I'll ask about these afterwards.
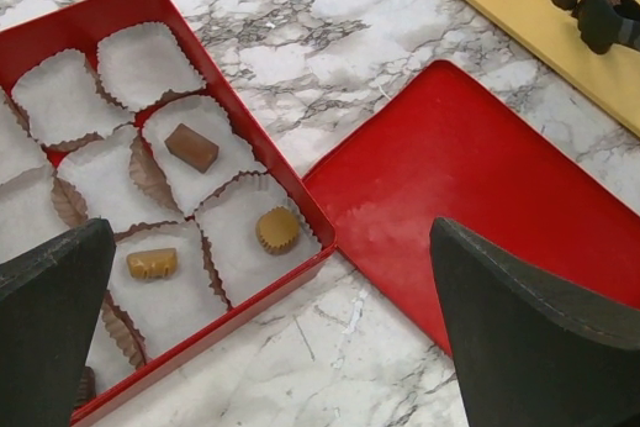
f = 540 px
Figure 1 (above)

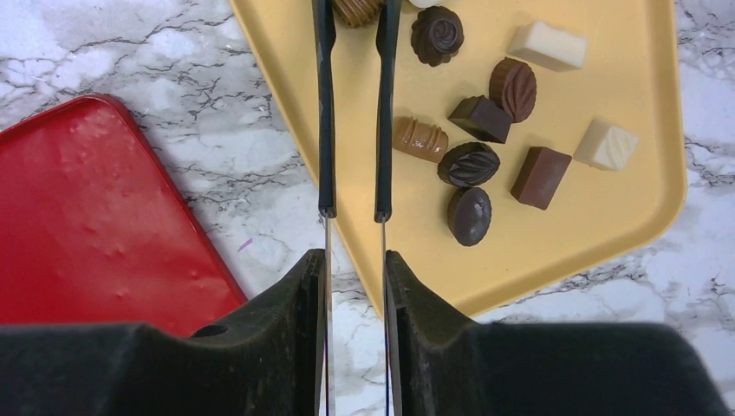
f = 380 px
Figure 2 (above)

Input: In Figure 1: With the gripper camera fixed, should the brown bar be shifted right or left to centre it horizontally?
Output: right
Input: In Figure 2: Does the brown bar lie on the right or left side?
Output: right
